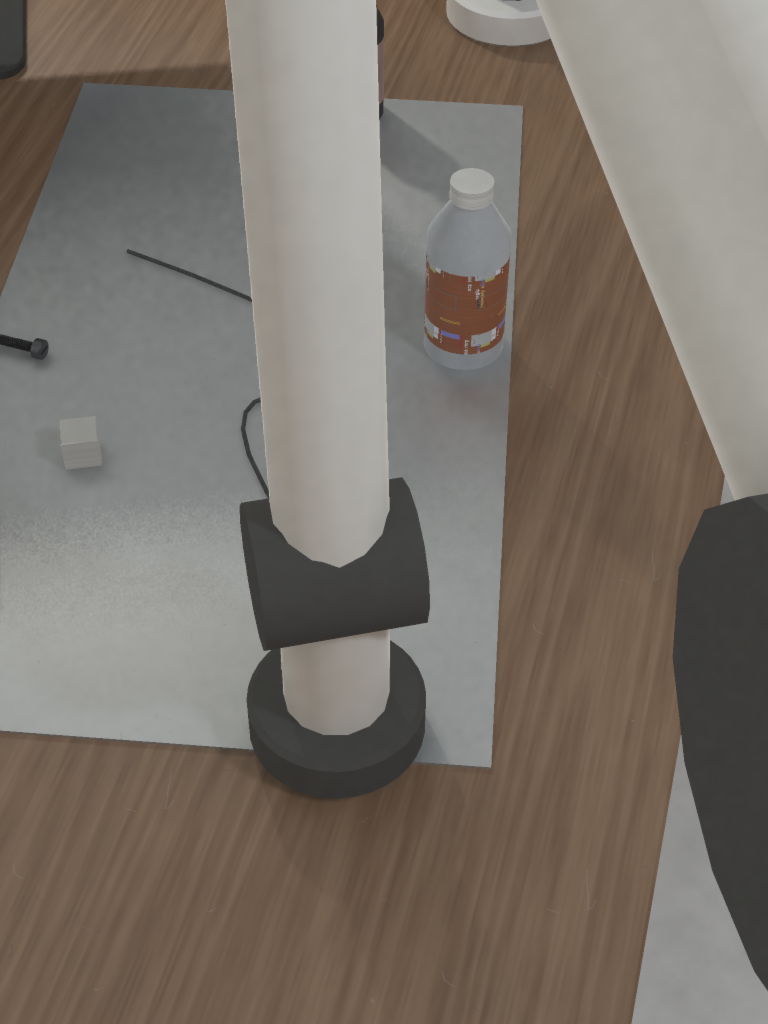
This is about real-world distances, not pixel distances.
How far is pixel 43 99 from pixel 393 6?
0.35m

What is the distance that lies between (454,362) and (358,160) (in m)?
0.50

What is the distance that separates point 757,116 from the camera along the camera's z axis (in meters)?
0.24

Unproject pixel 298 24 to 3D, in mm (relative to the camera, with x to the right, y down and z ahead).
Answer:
(-34, -191, 629)

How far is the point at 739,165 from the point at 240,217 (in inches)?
42.71

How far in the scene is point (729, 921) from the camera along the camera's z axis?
5.724ft

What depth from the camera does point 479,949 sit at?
0.86m

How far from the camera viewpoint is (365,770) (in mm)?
906

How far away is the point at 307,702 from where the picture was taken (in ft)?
2.94

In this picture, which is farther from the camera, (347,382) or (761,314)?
(347,382)

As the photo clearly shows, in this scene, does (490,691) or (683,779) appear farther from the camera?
(683,779)

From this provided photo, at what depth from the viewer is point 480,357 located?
3.843 feet

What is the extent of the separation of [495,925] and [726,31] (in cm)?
69.0

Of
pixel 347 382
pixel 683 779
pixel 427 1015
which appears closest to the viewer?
pixel 347 382

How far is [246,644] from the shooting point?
3.288 ft

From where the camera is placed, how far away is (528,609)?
102.5 centimetres

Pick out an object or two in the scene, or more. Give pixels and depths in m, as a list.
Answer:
- bottle [467, 275]: 1.113 m

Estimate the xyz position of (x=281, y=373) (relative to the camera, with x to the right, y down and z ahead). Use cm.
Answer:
(-4.7, -6.4, 74.2)
